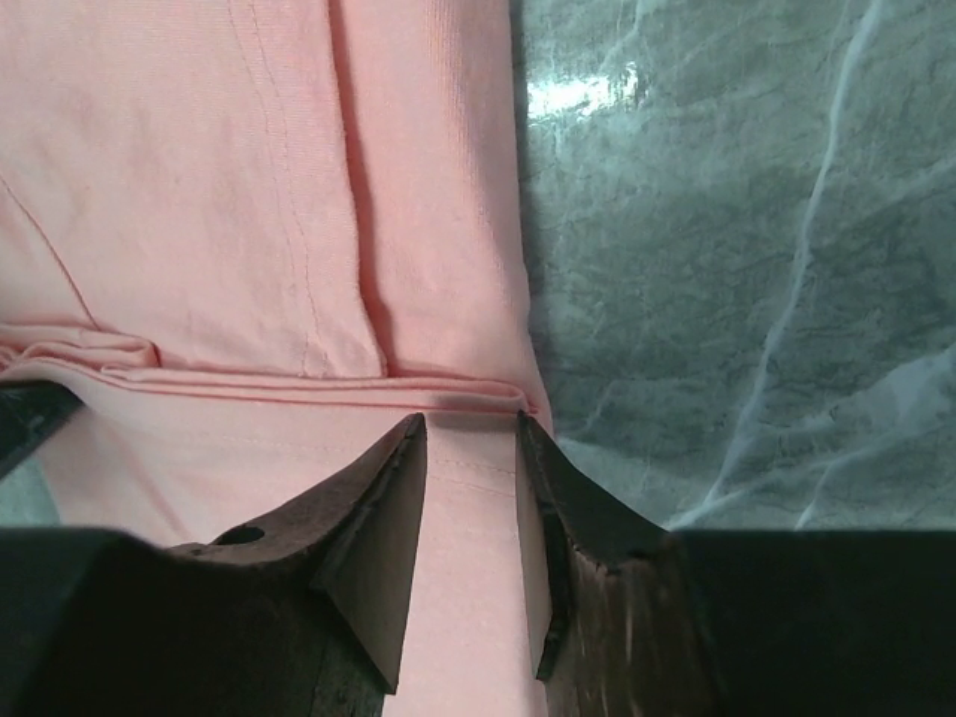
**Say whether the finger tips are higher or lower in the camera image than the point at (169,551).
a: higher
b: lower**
a

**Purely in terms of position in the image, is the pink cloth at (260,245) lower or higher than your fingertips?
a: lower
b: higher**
b

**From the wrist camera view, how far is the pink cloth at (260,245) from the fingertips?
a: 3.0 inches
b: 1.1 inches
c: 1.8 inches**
a

